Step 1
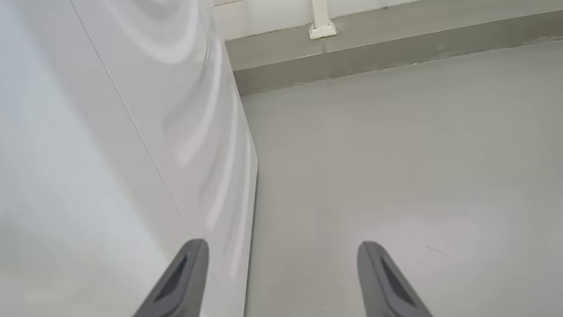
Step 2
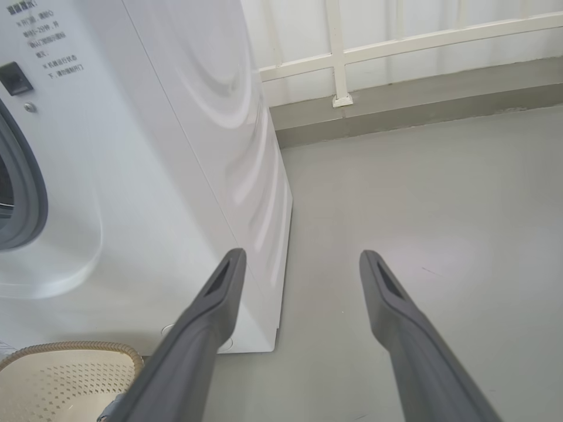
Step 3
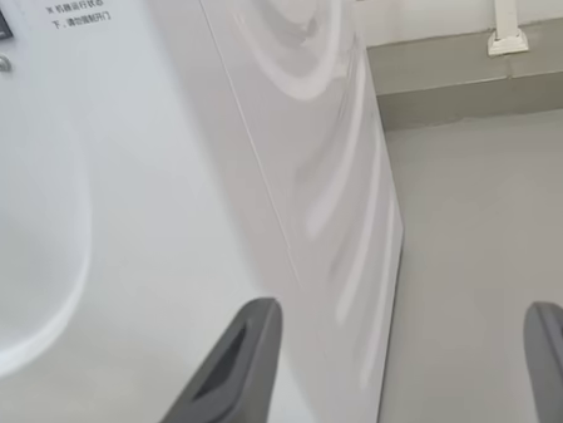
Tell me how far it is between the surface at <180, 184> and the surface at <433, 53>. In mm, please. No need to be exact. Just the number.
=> 920
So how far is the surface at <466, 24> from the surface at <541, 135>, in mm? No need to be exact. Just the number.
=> 304
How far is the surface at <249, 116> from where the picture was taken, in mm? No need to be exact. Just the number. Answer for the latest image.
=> 368
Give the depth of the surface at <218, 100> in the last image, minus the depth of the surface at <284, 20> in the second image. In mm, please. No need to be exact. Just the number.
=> -573
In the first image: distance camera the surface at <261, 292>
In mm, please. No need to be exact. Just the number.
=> 533
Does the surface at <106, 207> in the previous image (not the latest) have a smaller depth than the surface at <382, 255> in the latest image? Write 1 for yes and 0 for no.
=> 1
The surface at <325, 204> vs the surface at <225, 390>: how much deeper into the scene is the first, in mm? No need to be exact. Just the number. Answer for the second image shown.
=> 288
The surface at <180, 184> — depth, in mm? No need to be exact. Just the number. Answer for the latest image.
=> 336
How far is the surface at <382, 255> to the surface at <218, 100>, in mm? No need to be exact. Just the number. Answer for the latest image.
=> 407
